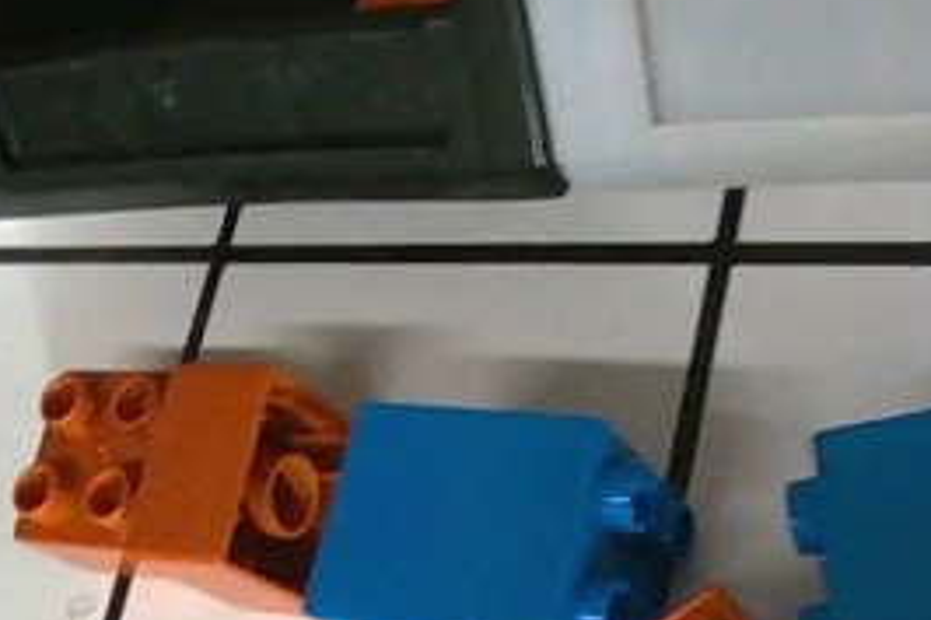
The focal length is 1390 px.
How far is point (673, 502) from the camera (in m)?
0.192
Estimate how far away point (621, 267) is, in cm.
22.2
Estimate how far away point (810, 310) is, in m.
0.205
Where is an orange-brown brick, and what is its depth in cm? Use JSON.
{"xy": [250, 450], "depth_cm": 20.2}
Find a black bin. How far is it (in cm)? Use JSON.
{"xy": [134, 68], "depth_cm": 22.1}
